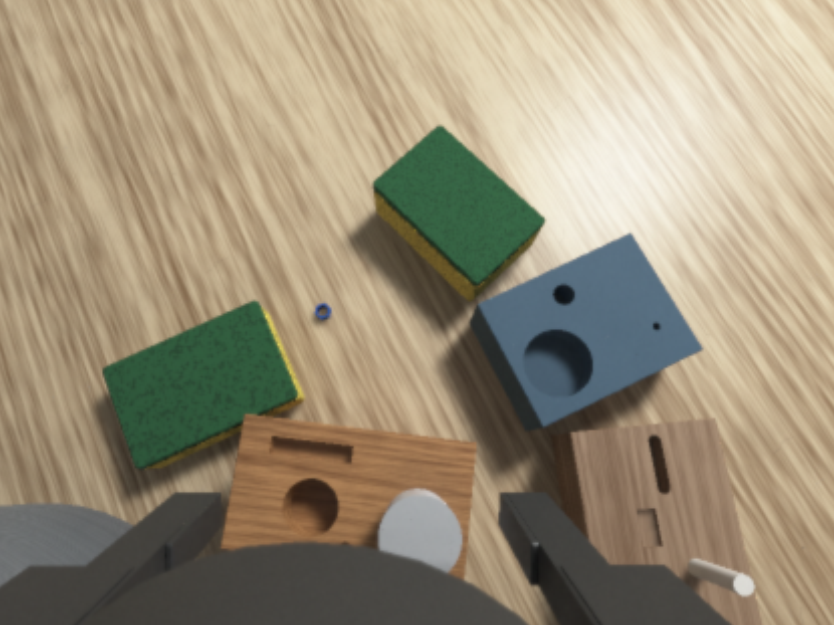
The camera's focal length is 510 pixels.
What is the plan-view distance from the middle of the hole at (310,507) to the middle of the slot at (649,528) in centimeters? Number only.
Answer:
17.2
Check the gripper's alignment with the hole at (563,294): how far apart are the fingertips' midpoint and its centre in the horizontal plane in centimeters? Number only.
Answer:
14.9
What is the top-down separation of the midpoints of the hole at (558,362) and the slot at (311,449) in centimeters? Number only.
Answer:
13.8
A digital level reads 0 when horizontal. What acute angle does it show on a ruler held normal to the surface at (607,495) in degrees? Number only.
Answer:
90
